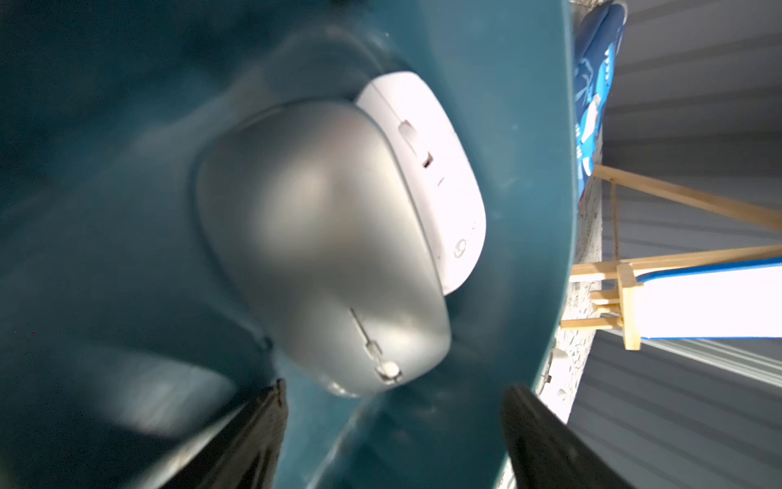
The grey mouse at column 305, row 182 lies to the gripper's left.
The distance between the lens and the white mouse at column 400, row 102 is 0.099 metres.
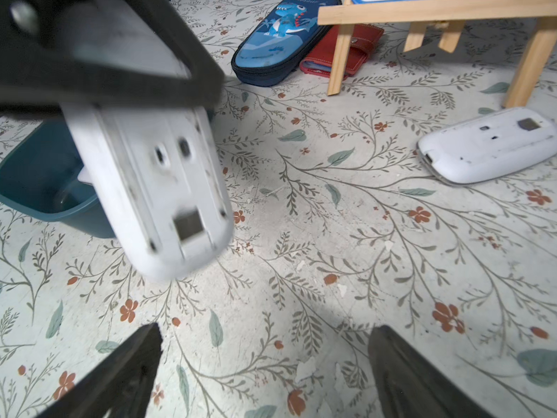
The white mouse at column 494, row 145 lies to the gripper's right.
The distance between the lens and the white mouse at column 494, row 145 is 0.196 metres.
